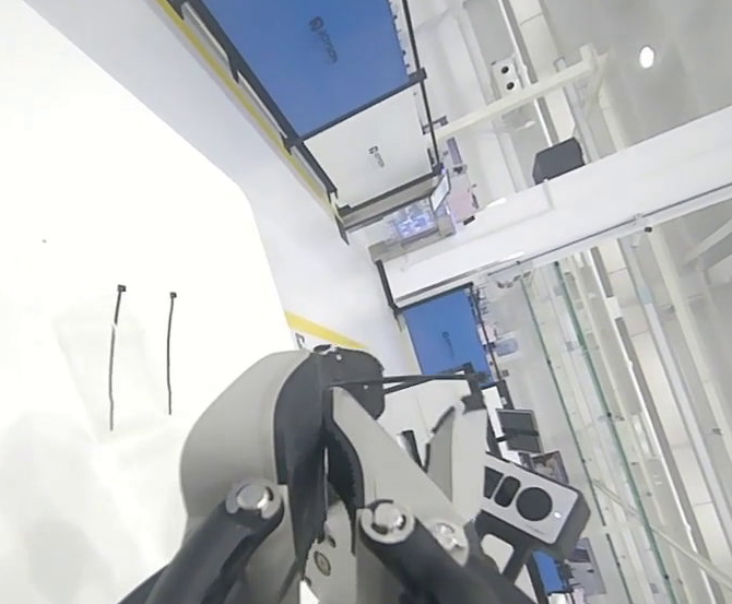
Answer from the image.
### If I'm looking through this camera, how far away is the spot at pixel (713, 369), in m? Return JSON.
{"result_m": 3.930}

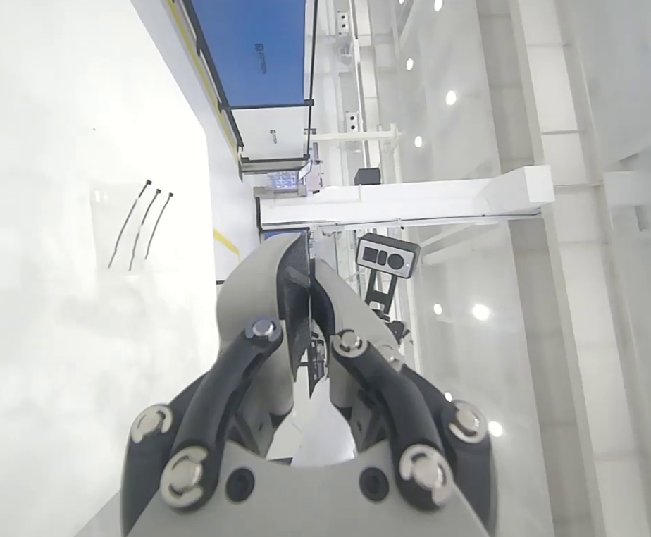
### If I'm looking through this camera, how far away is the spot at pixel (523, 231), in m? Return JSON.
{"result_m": 3.041}

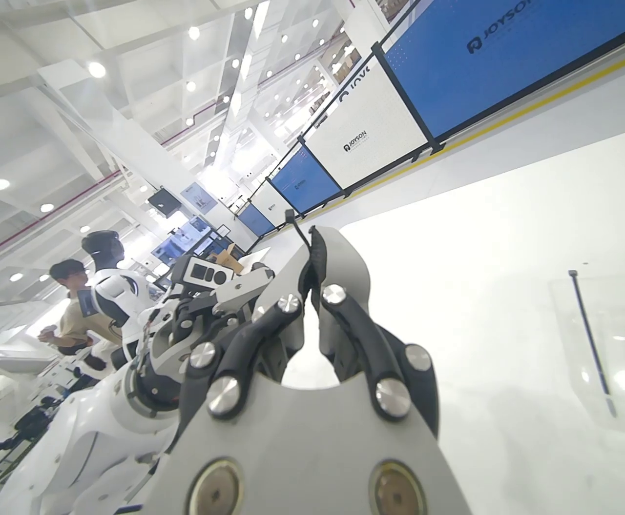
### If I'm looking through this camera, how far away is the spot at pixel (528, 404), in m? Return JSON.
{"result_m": 0.178}

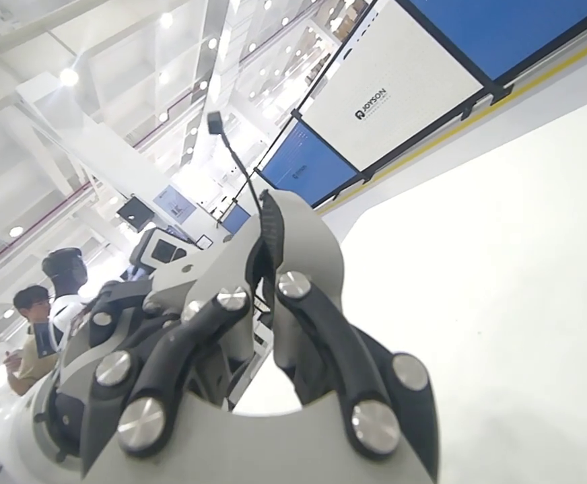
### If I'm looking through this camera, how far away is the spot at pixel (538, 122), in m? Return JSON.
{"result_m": 1.560}

